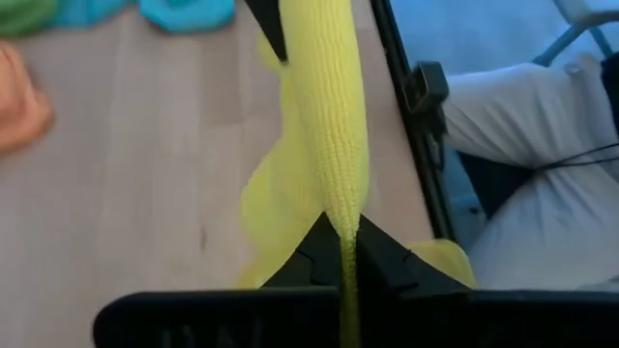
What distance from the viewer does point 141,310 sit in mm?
35

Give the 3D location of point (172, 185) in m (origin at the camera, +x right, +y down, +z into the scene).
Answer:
(-0.141, 0.009, 0.316)

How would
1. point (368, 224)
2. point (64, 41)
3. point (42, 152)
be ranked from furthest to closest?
point (64, 41)
point (42, 152)
point (368, 224)

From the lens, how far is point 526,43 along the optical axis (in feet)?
5.533

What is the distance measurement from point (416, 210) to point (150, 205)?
27.5 cm

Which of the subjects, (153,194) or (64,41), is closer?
(153,194)

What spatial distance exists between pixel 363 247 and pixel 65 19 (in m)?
0.470

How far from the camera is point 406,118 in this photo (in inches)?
14.83

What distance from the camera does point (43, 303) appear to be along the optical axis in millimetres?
263

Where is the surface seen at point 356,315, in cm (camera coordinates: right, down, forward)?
(1.2, 3.6, 8.2)

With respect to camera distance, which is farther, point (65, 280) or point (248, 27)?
point (248, 27)

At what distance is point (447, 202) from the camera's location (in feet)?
1.132

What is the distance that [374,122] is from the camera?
14.83 inches

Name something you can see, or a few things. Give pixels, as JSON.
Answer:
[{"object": "yellow towel", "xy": [344, 217]}]

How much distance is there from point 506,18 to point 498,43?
0.226 meters

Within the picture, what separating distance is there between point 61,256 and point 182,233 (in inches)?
4.12

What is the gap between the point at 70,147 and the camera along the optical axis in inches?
12.49

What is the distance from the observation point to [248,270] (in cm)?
29.2
